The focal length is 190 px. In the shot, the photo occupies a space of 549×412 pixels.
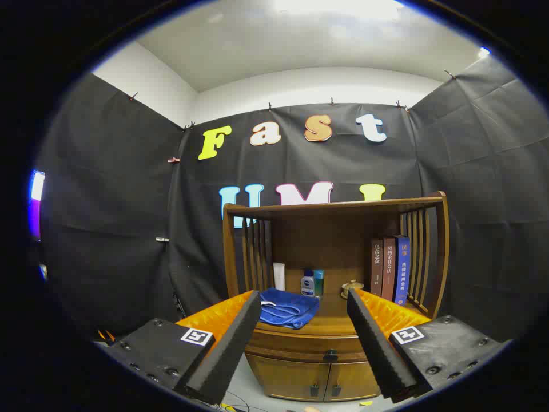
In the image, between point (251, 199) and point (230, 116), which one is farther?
point (230, 116)

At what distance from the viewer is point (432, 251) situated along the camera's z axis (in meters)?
0.721

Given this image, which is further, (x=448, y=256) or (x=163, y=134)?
(x=163, y=134)

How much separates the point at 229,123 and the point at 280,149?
0.596m

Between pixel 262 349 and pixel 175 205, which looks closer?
pixel 262 349

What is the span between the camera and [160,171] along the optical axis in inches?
46.90

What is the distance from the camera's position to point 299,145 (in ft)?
4.116

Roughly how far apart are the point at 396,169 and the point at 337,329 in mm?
1135

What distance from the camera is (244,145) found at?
4.403 ft

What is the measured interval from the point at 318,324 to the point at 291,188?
0.913m

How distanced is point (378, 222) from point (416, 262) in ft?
0.818

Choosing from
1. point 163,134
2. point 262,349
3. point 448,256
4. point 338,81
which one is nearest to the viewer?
point 448,256

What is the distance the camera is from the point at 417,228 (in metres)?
0.485

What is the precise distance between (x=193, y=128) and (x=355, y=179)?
4.892 ft

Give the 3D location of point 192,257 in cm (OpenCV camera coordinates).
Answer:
(-60.3, 40.5, 121.0)

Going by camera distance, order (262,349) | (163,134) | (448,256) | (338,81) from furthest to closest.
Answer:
(338,81), (163,134), (262,349), (448,256)

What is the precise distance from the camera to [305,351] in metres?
0.355

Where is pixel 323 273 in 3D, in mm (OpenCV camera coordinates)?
(173, 281, 623)

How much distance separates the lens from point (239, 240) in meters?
0.977

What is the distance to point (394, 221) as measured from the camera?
2.079 ft

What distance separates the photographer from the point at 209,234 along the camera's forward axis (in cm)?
120.7

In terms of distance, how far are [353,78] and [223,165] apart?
1690 millimetres

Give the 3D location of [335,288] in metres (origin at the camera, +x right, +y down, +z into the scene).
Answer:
(0.240, 0.385, 0.664)
